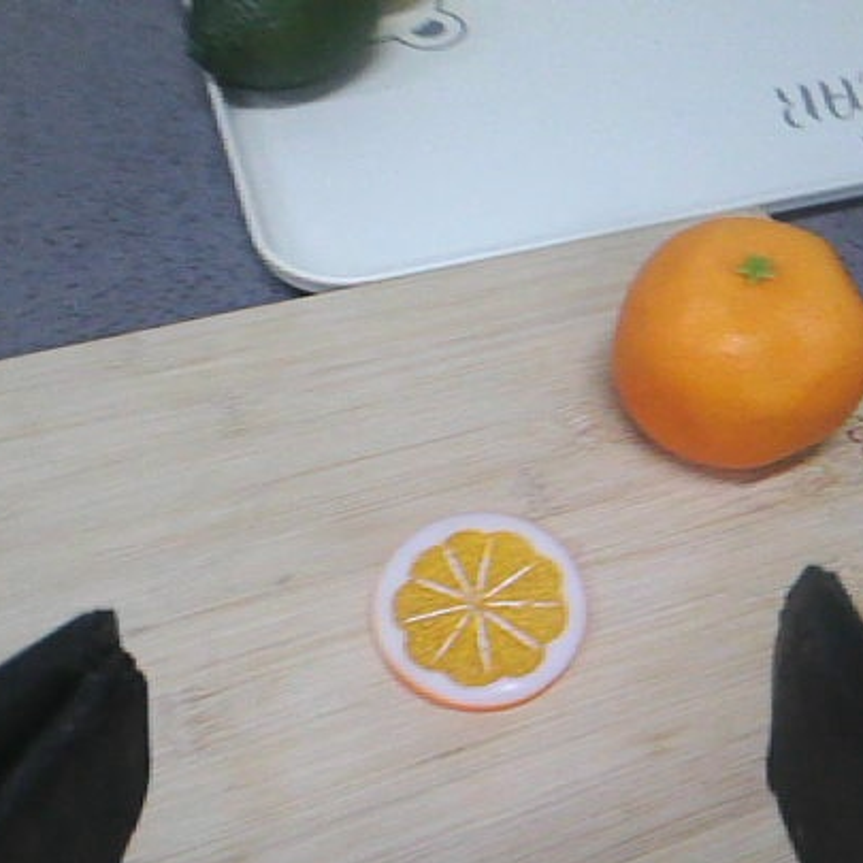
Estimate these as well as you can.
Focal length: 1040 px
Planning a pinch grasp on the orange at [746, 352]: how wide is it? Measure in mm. ~72 millimetres.
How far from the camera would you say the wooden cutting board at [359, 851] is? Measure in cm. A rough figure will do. ~24 centimetres.
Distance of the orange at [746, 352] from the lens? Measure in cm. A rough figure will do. ~28 centimetres.
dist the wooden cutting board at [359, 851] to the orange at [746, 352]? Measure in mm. ~161 millimetres.
